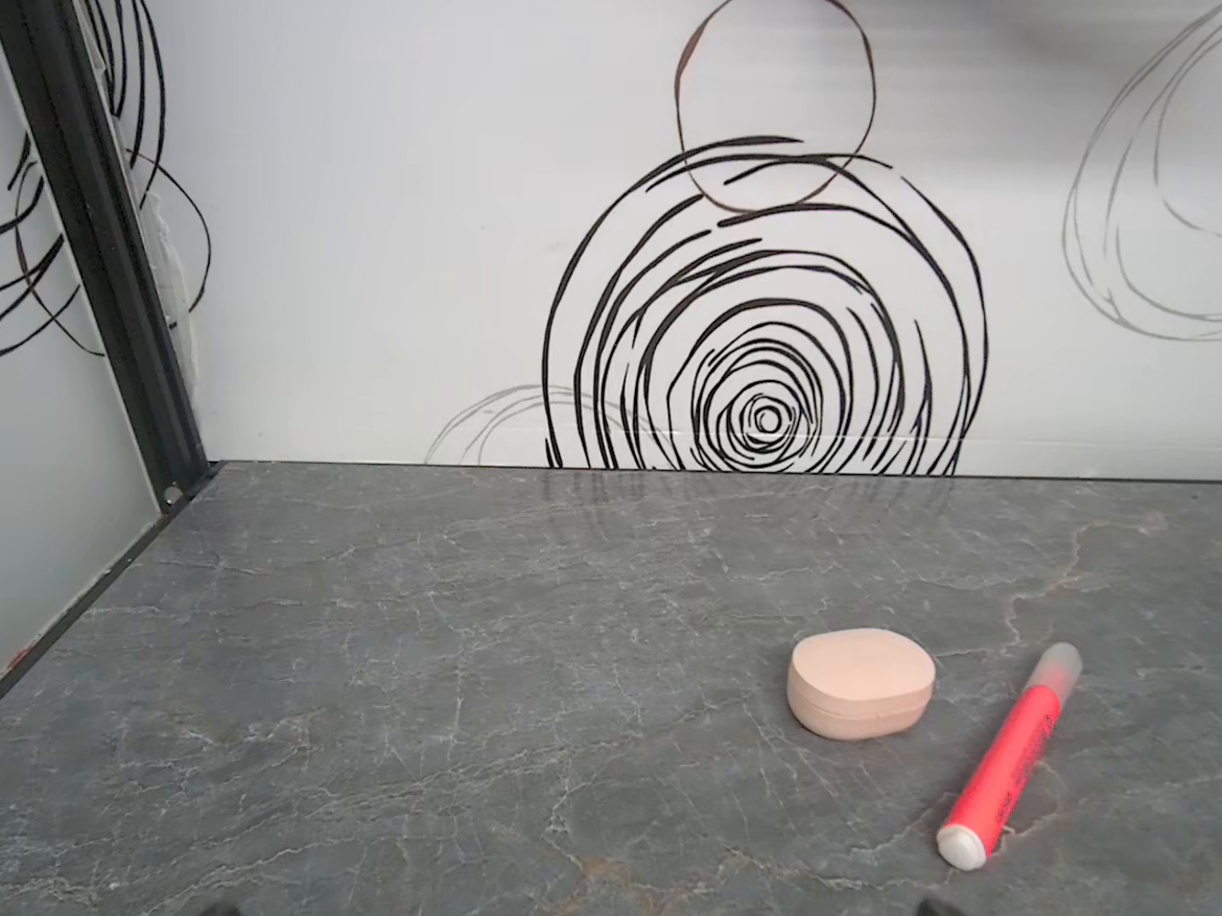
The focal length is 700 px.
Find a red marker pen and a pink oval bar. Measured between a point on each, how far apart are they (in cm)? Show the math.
Red marker pen: at (969, 838), depth ≈ 23.9 cm
Pink oval bar: at (858, 681), depth ≈ 28.2 cm
Gap in the image plane ≈ 4.6 cm
Depth gap = 28.2 − 23.9 = 4.3 cm
Total distance = √(gap in the image plane² + depth gap²) = √(4.6² + 4.3²) = 6.3 cm
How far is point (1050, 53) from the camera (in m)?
0.411
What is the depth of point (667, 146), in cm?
44.4
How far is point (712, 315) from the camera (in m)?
0.490
